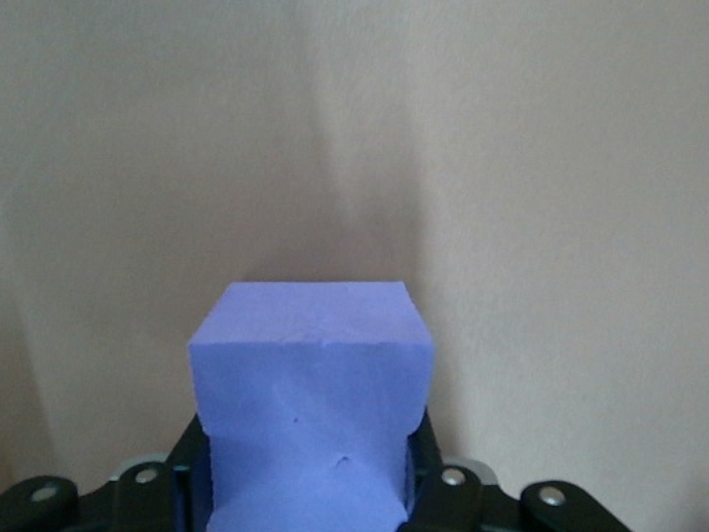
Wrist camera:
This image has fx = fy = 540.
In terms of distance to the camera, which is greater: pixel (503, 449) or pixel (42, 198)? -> Farther: pixel (503, 449)
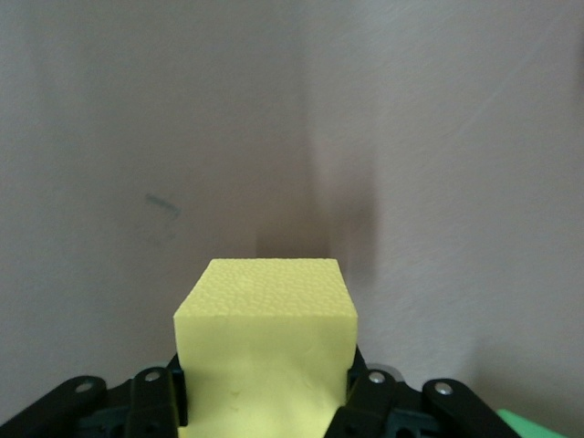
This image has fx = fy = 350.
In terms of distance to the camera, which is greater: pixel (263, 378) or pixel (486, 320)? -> Farther: pixel (486, 320)
